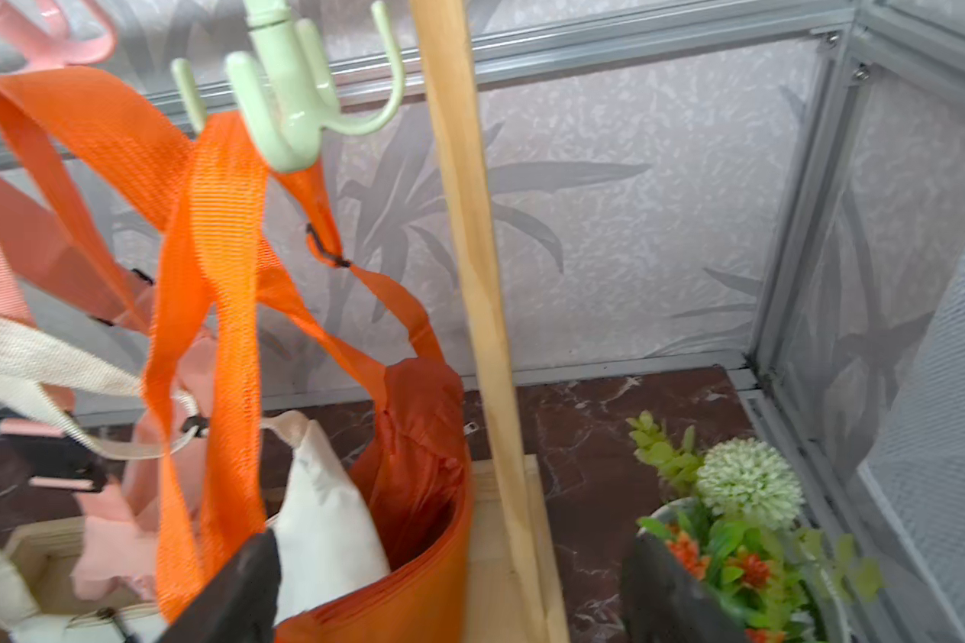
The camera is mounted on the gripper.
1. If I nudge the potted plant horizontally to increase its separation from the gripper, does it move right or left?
Right.
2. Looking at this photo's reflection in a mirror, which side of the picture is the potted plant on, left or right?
Left.
